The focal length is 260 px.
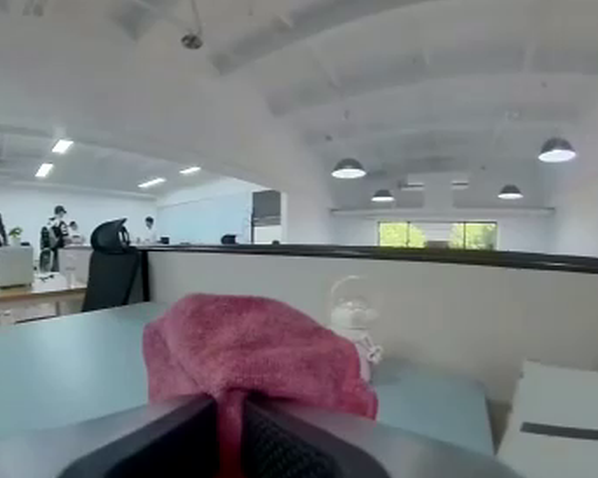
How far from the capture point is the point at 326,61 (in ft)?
11.99

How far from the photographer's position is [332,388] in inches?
4.07

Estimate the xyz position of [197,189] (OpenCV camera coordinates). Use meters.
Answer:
(-2.275, -1.186, 5.725)

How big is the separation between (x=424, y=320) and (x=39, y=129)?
3.37 m

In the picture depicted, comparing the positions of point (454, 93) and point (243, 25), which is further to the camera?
point (454, 93)

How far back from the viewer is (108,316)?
0.77 meters

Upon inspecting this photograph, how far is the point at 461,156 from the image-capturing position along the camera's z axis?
17.266ft

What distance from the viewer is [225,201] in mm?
5652

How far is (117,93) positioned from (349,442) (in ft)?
11.96

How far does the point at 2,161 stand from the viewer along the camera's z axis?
114.67 inches

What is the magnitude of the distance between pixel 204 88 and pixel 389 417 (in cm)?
430.4

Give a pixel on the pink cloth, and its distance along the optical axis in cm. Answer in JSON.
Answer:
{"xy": [251, 349], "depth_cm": 10.3}

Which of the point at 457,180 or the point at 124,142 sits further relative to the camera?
the point at 457,180

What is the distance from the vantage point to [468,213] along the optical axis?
5.43m

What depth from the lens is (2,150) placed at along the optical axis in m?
2.80

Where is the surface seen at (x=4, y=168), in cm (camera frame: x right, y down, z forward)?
(-531.2, -154.4, 296.4)

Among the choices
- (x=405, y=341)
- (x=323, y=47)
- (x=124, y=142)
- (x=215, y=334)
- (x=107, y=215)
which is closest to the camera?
(x=215, y=334)

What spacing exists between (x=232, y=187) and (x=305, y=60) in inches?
119.28
